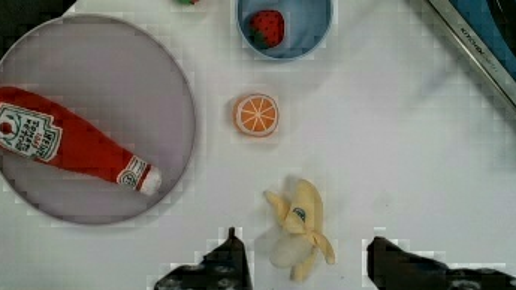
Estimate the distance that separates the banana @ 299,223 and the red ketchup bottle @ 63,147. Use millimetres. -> approximately 283 mm
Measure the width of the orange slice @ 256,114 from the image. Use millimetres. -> approximately 53 mm
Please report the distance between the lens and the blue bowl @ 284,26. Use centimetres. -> approximately 56.3 cm
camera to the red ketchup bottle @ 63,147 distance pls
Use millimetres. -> approximately 505 mm
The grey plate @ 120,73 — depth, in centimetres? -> approximately 57.2 cm
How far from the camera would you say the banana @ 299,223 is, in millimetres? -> approximately 544 mm
